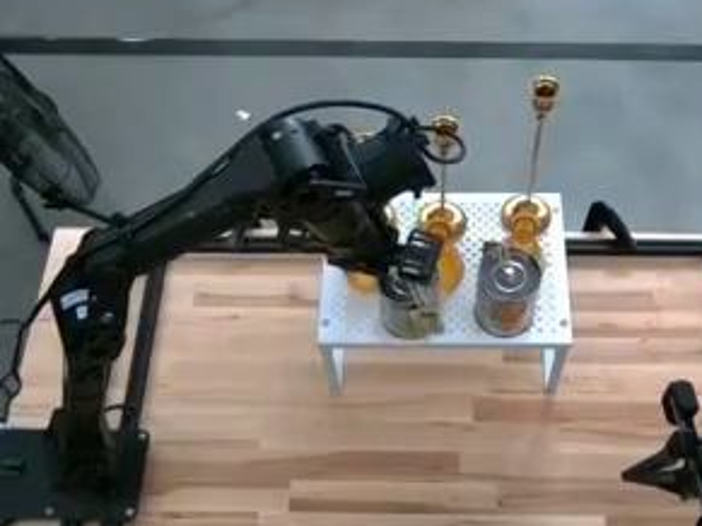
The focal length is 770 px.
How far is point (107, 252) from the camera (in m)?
0.66
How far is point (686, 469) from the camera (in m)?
0.85
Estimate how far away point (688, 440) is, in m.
0.87
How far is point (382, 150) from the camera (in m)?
0.69
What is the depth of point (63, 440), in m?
0.89
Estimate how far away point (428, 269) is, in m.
0.79
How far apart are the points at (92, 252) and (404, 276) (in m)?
0.30
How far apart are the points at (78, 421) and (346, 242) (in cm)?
37.1
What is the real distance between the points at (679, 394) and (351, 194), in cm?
44.8
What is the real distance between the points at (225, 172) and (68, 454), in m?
0.43
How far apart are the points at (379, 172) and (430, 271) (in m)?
0.13
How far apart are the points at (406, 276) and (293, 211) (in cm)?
16.0
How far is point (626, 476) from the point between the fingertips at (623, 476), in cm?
0.6
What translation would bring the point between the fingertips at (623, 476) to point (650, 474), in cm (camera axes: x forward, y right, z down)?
-1.2, 2.7, -0.4
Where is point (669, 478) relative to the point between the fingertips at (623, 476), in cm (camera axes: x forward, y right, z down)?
-1.9, 4.7, 0.0
